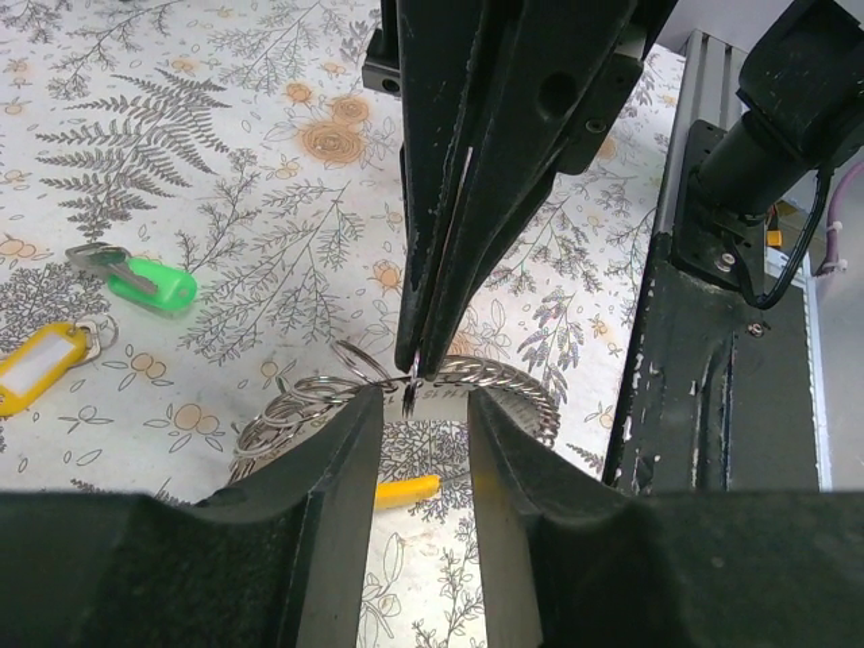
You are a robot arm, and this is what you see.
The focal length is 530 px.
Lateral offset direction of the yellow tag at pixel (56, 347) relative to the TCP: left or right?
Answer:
left
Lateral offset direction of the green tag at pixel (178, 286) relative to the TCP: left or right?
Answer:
left
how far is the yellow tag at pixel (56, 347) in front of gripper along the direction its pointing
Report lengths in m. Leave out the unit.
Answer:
0.064
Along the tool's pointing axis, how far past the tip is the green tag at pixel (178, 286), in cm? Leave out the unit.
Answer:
10.2
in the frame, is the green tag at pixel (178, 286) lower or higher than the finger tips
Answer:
higher
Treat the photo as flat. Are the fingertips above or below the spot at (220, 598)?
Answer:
above
